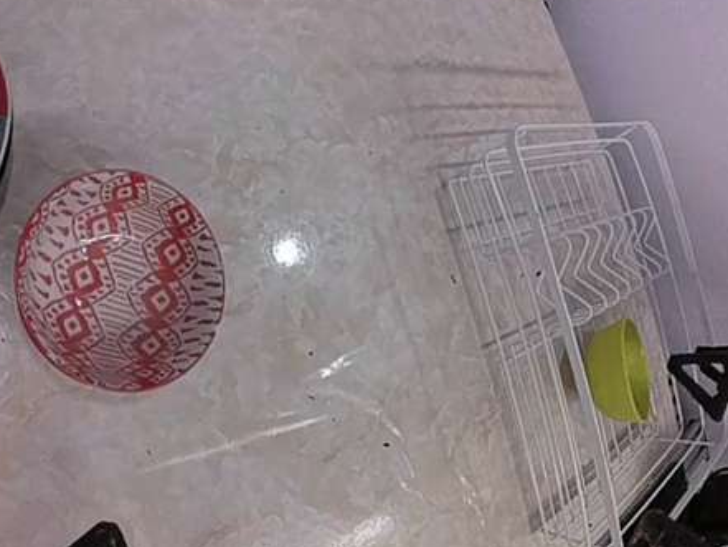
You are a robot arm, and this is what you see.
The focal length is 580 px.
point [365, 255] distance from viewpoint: 47.5 cm.
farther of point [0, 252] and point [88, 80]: Point [88, 80].
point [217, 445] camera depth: 37.0 cm.
